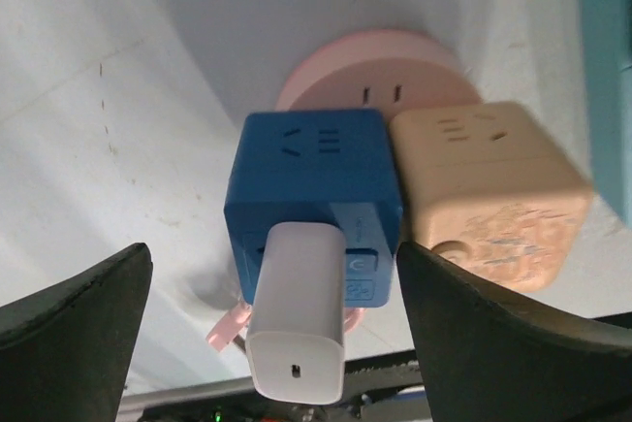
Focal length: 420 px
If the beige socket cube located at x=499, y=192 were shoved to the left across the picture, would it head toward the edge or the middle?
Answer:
the middle
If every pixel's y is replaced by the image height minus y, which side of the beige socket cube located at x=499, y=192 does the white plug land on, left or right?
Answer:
left
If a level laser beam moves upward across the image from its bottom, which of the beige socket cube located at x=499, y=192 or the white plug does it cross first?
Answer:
the white plug
